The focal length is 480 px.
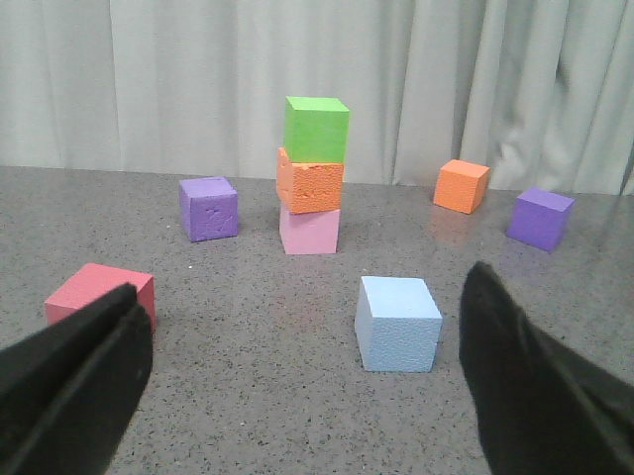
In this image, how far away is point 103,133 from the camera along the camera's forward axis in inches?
29.81

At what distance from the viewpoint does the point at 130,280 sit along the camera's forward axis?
411mm

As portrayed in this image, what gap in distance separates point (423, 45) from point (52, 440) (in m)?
0.732

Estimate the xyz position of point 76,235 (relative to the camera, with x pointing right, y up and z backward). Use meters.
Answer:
(-0.291, -0.024, -0.592)

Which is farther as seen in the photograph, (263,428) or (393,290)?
(393,290)

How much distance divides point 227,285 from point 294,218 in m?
0.111

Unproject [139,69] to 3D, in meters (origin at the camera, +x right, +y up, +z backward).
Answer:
(-0.264, 0.216, -0.723)

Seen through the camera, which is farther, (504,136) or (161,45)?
(504,136)

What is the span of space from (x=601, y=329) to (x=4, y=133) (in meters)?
0.848

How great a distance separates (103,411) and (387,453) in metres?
0.317

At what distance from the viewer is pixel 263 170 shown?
80.6cm

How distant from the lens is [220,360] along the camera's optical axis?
422mm

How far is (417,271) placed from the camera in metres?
0.581

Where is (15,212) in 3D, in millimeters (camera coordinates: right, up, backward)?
(-389, 4, -631)

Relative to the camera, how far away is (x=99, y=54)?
0.711m

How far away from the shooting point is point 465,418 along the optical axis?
38.8cm

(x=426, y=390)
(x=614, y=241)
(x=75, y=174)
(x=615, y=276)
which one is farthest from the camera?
(x=75, y=174)

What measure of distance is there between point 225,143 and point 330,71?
7.93 inches

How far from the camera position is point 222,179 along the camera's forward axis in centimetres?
62.9

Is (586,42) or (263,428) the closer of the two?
(263,428)

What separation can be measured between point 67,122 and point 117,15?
18.0 centimetres

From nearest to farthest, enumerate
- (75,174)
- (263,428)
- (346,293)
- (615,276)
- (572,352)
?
(572,352), (263,428), (346,293), (615,276), (75,174)

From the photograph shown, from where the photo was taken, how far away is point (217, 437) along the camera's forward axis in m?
0.352
